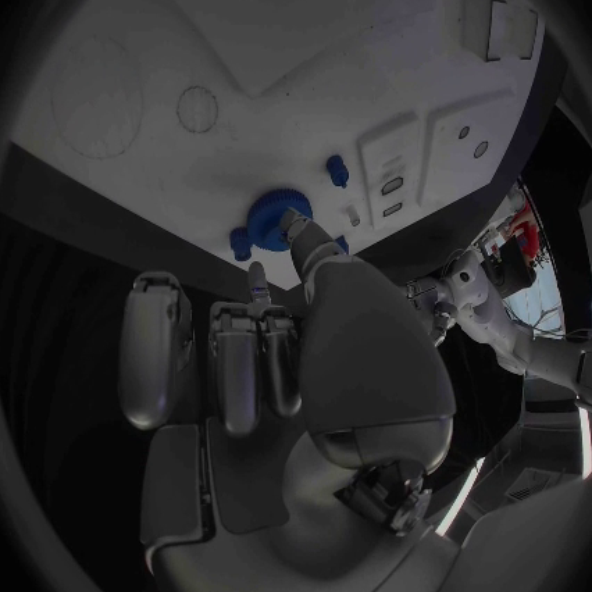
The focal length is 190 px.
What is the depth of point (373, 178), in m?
0.15
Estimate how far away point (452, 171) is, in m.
0.16
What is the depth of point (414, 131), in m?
0.11
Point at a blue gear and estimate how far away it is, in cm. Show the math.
Position in the image: (264, 216)
Edges: (256, 245), (296, 192)
Size in the image = √((296 - 256)² + (245 - 192)²) = 66 px
Real size ≈ 5.2 cm
Depth = focal length · real size / size in the image = 190 · 5.2 / 66 = 15.0 cm
